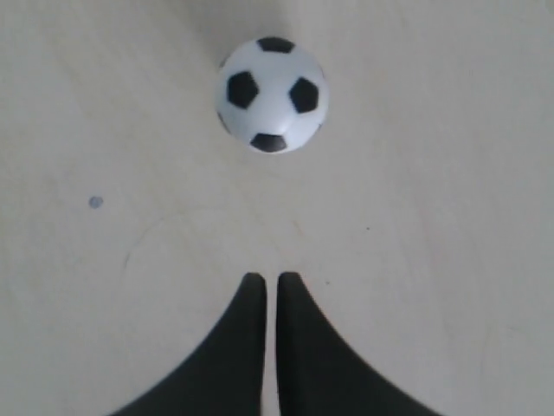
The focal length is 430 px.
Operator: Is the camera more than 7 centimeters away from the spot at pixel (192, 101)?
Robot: Yep
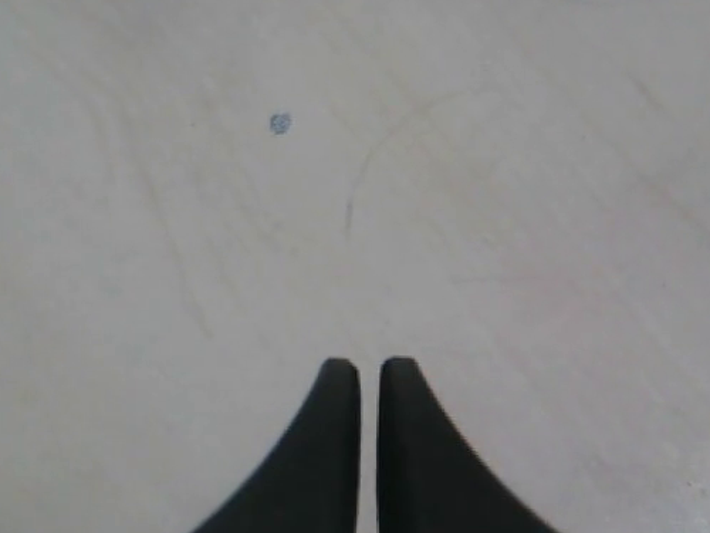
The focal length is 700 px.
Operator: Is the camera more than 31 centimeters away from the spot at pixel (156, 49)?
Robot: Nope
